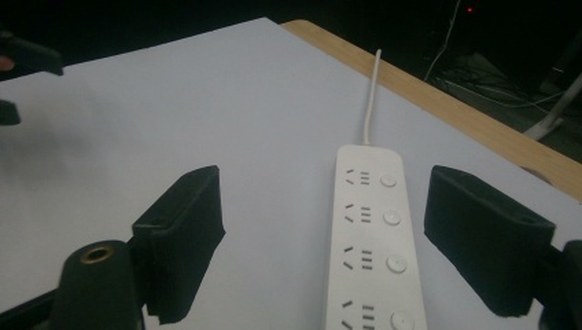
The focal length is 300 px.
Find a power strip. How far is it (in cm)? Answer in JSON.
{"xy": [375, 292], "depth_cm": 21.0}
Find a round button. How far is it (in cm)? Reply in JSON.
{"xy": [397, 264], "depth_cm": 22.4}
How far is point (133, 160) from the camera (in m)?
0.335
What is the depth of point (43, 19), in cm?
46.8
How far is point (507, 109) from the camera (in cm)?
164.8
